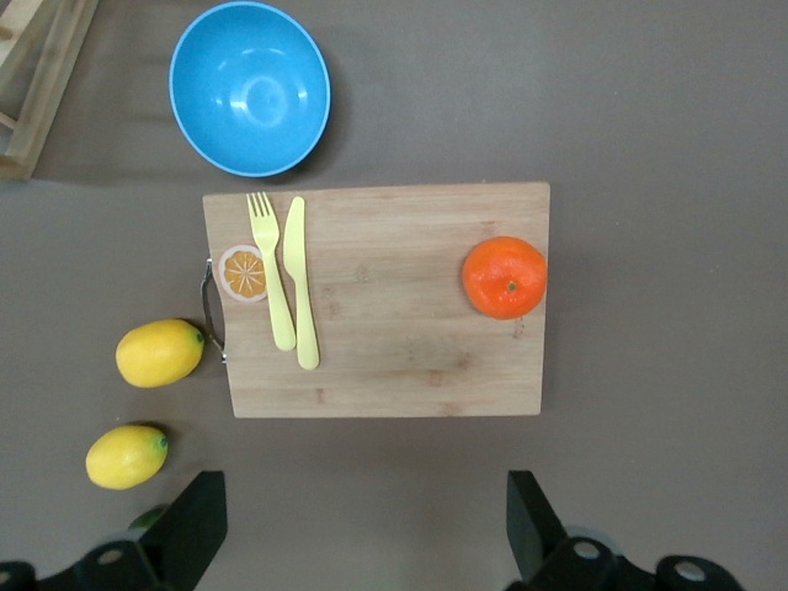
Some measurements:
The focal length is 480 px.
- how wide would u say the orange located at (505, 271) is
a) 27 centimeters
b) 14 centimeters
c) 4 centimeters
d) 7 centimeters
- d) 7 centimeters
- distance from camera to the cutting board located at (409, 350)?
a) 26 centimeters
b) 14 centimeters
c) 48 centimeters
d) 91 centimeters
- c) 48 centimeters
